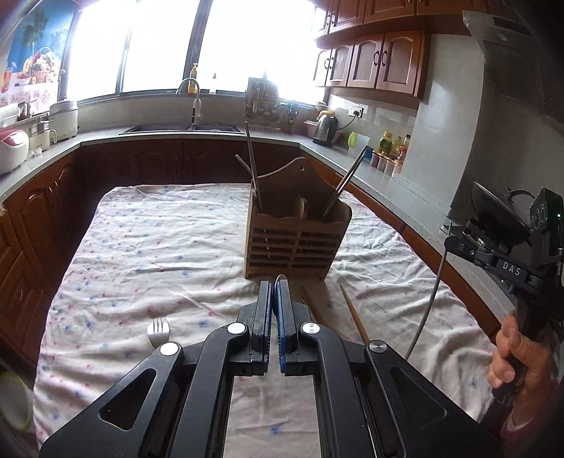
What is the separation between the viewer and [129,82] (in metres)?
1.277

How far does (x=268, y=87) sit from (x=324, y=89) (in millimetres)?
740

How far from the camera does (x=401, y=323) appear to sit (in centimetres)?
29.9

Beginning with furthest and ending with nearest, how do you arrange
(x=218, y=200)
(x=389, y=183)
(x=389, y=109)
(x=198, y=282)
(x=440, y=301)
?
(x=389, y=109) > (x=389, y=183) > (x=218, y=200) > (x=440, y=301) > (x=198, y=282)

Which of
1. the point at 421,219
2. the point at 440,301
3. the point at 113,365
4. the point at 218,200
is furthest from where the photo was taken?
the point at 421,219

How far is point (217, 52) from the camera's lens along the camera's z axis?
4.486 ft

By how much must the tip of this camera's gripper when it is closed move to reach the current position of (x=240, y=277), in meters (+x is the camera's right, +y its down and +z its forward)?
(-0.050, 0.039, 0.213)

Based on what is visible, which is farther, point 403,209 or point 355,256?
point 403,209

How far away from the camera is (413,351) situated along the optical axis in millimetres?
248

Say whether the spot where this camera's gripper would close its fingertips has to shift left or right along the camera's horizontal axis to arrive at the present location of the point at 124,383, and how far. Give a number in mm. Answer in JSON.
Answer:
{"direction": "left", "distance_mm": 43}

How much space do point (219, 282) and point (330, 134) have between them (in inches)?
53.36

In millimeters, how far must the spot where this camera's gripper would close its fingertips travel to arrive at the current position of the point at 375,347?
78

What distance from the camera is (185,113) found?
1.460 metres

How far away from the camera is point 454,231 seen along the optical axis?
53.0 cm

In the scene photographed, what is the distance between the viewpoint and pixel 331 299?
33.3 centimetres

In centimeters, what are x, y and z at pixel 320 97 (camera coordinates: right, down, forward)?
(48.5, -132.1, 181.4)

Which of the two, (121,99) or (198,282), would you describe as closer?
(198,282)

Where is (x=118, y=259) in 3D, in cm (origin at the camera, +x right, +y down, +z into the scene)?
(-26.6, 4.9, 31.1)

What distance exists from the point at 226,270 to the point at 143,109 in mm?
1729

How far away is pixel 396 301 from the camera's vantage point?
0.342 meters

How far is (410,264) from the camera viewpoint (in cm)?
44.6

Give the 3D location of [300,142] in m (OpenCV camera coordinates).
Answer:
(0.188, -0.581, 1.331)

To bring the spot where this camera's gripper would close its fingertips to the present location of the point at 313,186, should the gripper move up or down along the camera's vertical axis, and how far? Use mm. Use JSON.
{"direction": "up", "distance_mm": 105}

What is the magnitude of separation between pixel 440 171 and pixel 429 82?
0.453 m

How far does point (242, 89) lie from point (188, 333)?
6.404 ft

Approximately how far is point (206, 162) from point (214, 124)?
483 millimetres

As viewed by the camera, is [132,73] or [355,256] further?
[132,73]
